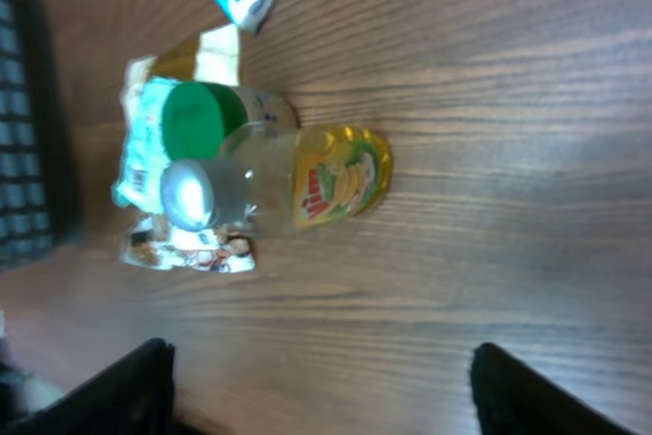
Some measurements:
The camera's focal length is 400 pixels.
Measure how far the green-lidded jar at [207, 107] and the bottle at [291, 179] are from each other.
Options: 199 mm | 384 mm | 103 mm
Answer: 103 mm
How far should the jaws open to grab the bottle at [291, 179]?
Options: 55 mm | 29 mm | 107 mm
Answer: 55 mm
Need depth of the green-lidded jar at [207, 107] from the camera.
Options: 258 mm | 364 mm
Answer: 258 mm
